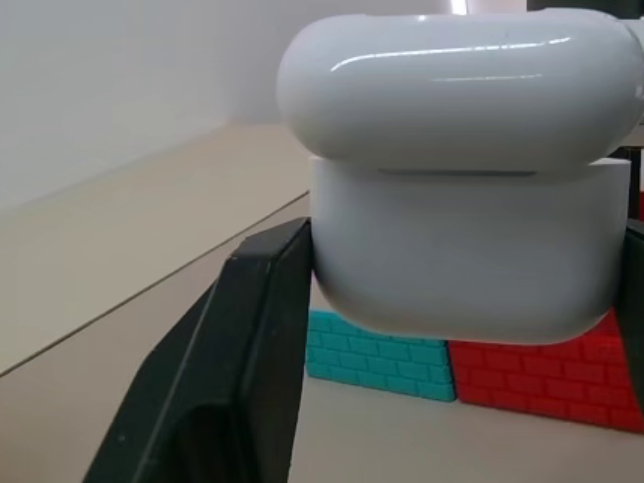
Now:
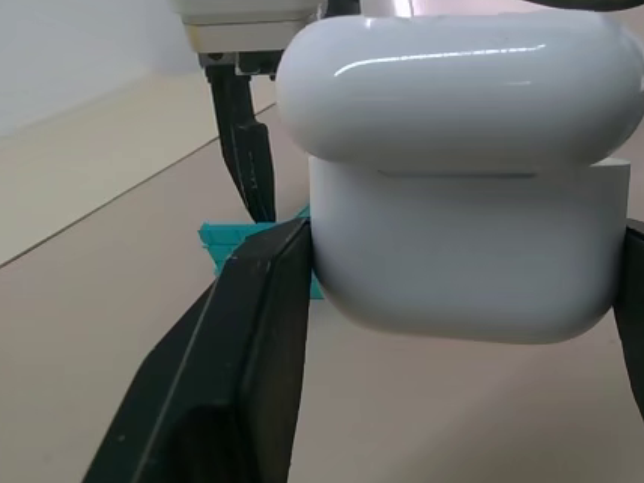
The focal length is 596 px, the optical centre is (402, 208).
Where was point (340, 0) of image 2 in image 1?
hidden
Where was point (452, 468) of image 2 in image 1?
out of view
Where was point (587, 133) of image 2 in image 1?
on the gripper
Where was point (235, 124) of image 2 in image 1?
hidden
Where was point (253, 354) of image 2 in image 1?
on the gripper
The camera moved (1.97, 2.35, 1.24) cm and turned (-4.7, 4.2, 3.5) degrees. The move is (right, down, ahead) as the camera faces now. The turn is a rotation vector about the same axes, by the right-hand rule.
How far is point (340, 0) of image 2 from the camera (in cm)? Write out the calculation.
In image 1: hidden, so can't triangulate
Depth by eye ≈ 20.4 cm
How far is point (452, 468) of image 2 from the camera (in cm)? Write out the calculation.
In image 1: out of view, so can't triangulate
Depth by eye ≈ 13.5 cm
